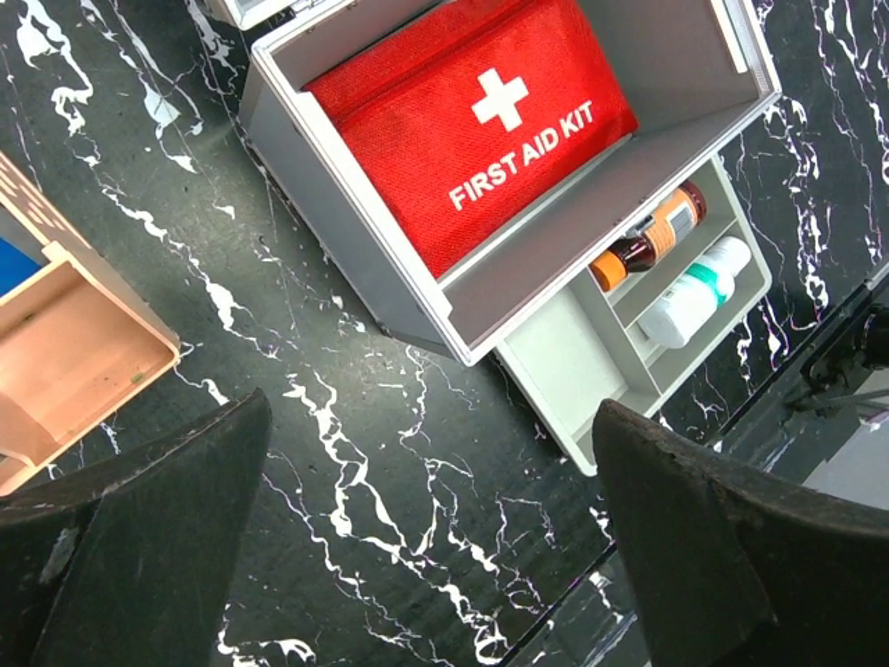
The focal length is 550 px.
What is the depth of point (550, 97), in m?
0.340
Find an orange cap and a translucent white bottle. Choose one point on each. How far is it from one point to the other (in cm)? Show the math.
Orange cap: at (609, 271), depth: about 38.2 cm
Translucent white bottle: at (684, 309), depth: about 40.2 cm
Difference across the image: about 6.7 cm
Depth difference = 40.2 - 38.2 = 2.0 cm
Total distance = sqrt(difference across the image^2 + depth difference^2) = sqrt(6.7^2 + 2.0^2) = 7.0 cm
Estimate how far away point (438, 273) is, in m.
0.345
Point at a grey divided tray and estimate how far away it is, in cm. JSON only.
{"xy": [581, 353], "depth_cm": 42.3}
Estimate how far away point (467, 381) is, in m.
0.388
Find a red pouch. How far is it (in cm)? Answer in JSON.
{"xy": [464, 114], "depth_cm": 32.6}
